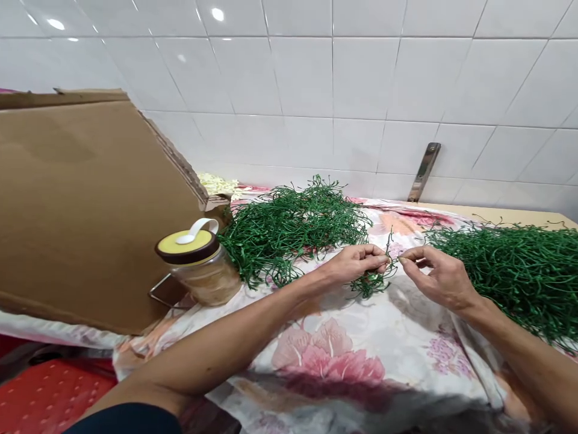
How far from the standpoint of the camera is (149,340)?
37.6 cm

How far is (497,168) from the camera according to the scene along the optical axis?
43.3cm

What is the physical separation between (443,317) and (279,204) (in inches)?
17.90

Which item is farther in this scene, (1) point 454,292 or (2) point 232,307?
(2) point 232,307

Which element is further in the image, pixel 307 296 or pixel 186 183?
pixel 186 183

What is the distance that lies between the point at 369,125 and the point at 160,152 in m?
0.480

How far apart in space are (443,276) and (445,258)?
0.109 ft

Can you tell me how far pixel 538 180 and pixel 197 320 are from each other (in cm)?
98.2

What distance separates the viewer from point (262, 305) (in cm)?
30.1

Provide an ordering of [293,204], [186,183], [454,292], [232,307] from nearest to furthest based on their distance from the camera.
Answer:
[454,292] < [232,307] < [186,183] < [293,204]

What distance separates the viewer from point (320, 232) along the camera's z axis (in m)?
0.450

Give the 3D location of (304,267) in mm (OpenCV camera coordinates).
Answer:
(39, 148, 440)

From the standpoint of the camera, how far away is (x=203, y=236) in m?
0.316

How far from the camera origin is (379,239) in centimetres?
46.3

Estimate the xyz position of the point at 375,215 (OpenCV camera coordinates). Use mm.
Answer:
(266, -8, 557)

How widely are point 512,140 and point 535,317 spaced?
1.827 ft

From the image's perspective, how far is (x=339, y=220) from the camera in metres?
0.462

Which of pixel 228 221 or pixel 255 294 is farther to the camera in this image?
pixel 228 221

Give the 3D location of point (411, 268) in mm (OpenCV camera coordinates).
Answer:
(191, 108, 266)

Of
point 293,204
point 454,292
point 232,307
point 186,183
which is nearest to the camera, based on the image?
point 454,292

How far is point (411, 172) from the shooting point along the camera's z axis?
55.0cm

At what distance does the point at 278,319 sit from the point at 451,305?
0.247m

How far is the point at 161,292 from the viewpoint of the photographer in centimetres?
39.4
